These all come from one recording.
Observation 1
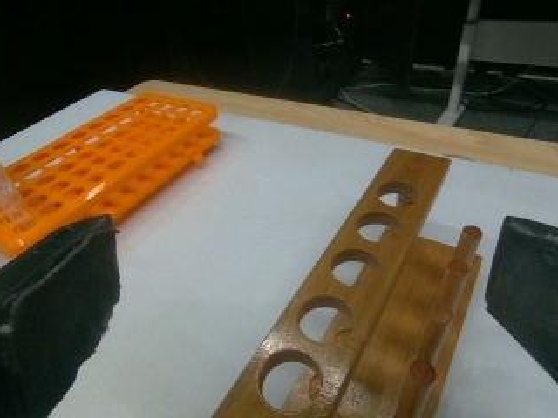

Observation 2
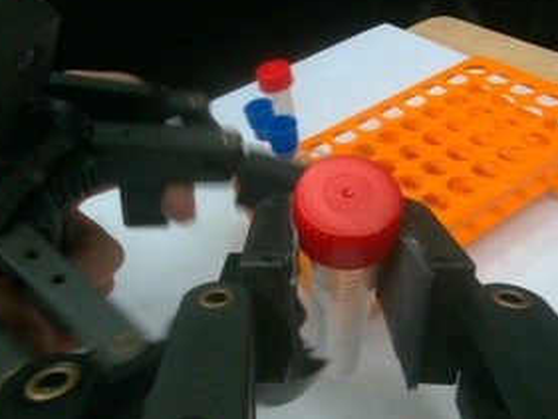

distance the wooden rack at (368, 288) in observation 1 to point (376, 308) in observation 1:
1 centimetre.
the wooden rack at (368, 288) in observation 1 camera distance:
16 centimetres.
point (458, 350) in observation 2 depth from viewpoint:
7 centimetres.
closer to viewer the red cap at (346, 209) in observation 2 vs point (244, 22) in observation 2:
The red cap at (346, 209) in observation 2.
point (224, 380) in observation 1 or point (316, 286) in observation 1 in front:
Point (316, 286) in observation 1.
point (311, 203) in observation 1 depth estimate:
34 centimetres.
